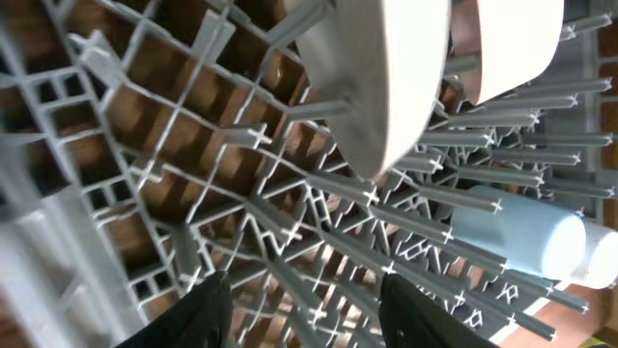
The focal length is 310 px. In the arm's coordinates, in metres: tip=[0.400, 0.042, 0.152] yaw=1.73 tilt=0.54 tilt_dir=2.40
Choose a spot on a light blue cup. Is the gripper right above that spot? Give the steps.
Light blue cup: at (533, 232)
Where the gripper would land: (220, 201)
Gap right in the picture ≈ 0.236 m
Gap up in the picture ≈ -0.030 m
Picture right, in the arm's axes = (cos(yaw), sin(yaw)) = (cos(1.73), sin(1.73)) = (-0.159, 0.987)
Picture up, in the arm's axes = (-sin(yaw), cos(yaw)) = (-0.987, -0.159)
Move = gap right × picture right + gap up × picture up = 0.236 × (-0.159, 0.987) + (-0.030) × (-0.987, -0.159) = (-0.008, 0.238) m
Target = tip + move = (0.400, 0.042) + (-0.008, 0.238) = (0.392, 0.280) m
Length of the move = √((-0.008)² + 0.238²) = 0.238 m
Lined up (within 0.02 m)? 0.238 ≥ 0.02, so no
